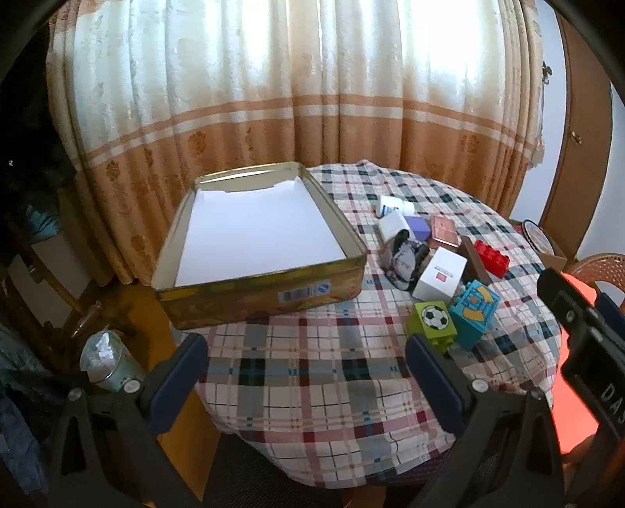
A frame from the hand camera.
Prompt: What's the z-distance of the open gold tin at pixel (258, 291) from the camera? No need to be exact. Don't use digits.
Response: one hundred eighty-nine millimetres

